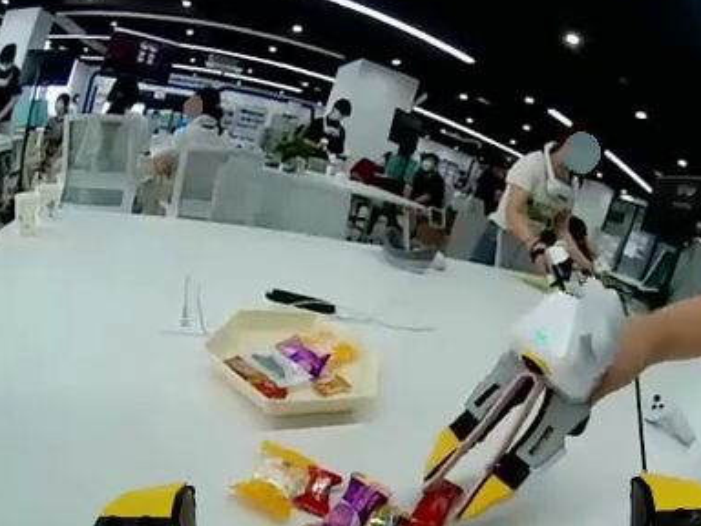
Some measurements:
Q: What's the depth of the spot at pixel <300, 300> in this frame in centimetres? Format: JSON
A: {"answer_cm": 64.3}
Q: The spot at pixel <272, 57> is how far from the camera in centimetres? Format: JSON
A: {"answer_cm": 548.0}
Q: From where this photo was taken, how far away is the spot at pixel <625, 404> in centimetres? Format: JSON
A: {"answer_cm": 56.1}
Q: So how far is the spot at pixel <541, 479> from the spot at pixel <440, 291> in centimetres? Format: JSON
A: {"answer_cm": 63.8}
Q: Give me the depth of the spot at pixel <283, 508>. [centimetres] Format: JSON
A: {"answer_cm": 25.4}
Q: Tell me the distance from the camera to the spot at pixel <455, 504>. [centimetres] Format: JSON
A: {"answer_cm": 29.5}
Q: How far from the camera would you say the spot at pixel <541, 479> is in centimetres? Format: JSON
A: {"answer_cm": 34.3}
